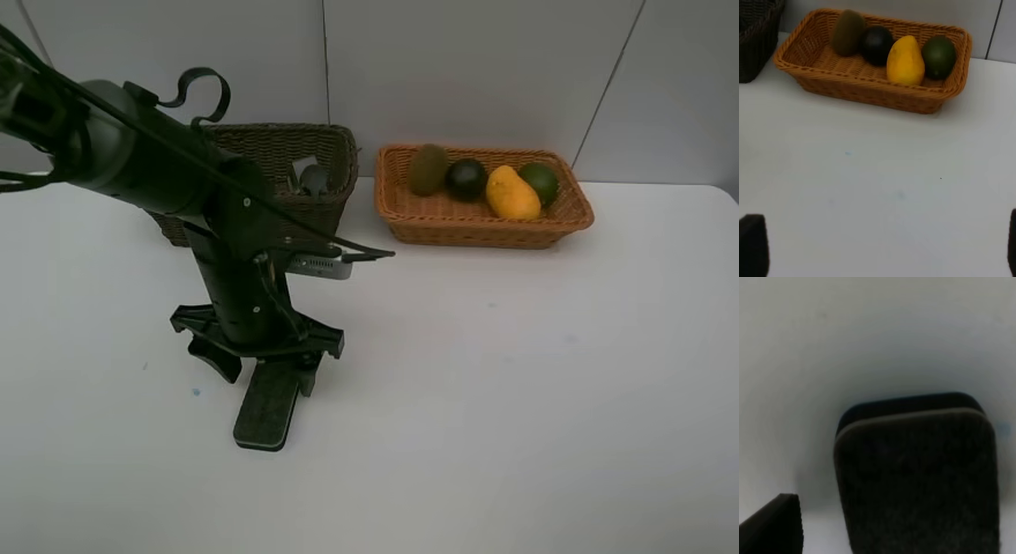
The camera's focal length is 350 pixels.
> The eraser @ (918, 478): how far above or below the gripper axis, as the wrist camera sees it? I need it in mm. No need to be exact.
up: 16
